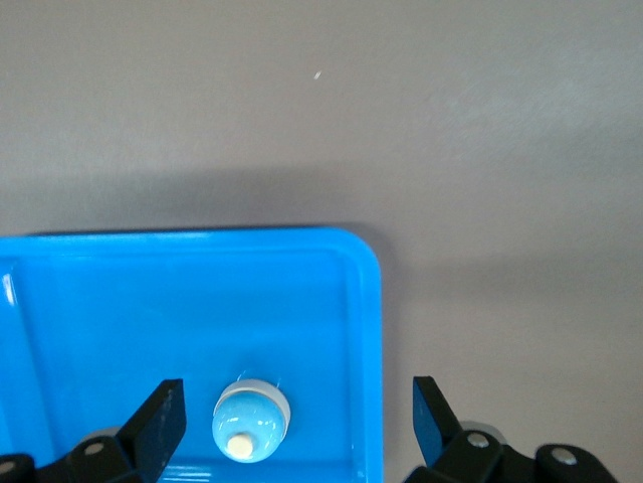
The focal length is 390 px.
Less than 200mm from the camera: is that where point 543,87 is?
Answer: no
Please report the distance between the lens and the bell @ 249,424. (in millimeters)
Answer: 297mm
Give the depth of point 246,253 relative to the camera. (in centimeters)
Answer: 30.2cm
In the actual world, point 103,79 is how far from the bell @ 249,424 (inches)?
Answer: 11.1in
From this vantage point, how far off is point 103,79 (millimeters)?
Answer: 285mm
